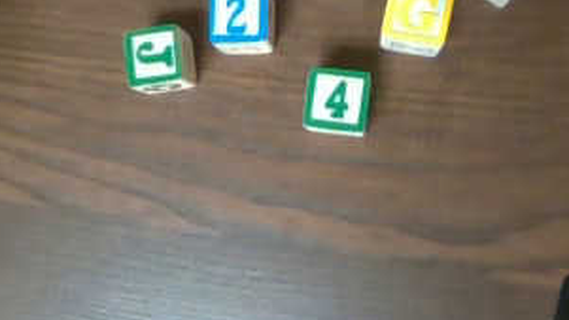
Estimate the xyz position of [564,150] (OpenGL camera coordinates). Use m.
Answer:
(0.139, 0.005, -0.323)

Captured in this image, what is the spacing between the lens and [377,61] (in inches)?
13.12

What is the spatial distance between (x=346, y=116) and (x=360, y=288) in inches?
3.66

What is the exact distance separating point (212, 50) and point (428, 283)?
16.9 cm

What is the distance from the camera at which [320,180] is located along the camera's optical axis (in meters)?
0.34

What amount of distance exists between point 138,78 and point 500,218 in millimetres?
198

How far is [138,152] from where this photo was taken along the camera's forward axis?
0.35m

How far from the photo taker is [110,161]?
0.35 meters

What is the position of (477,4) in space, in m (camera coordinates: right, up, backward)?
(0.100, 0.082, -0.328)

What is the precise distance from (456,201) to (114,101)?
0.642 feet

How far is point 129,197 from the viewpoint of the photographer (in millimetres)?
346

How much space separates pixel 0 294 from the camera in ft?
1.16

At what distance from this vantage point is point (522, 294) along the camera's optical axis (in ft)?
1.06

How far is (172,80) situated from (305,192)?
0.304 ft

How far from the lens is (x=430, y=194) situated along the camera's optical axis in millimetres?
329

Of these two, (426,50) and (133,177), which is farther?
(133,177)

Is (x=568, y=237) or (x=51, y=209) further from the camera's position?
(x=51, y=209)

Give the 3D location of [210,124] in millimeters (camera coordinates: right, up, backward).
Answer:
(-42, 20, -342)

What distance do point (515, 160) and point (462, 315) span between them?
8.3 cm

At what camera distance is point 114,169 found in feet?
1.14

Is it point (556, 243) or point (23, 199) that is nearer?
point (556, 243)
